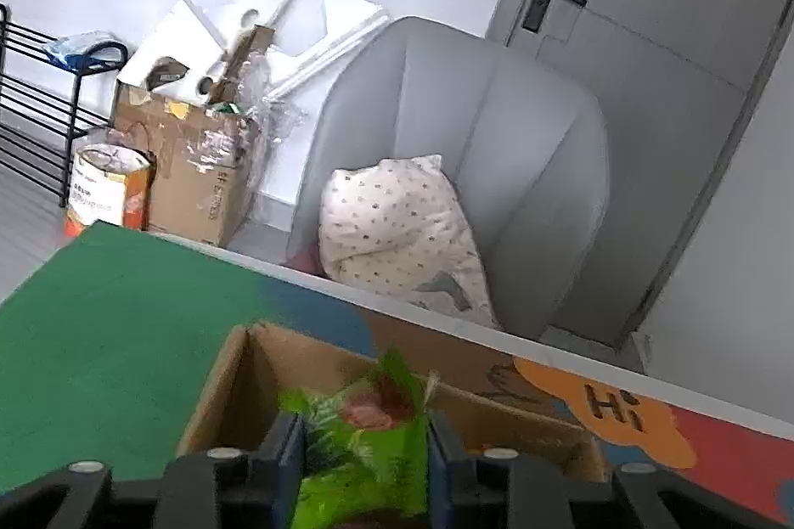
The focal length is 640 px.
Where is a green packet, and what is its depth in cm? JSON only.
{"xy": [384, 430], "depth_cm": 14.5}
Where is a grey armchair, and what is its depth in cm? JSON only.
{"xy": [521, 143], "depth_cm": 98.7}
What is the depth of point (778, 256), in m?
1.40
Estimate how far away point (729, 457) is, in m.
0.46
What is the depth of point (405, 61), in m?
0.96
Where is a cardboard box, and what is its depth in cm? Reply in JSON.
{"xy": [261, 361], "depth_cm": 24.7}
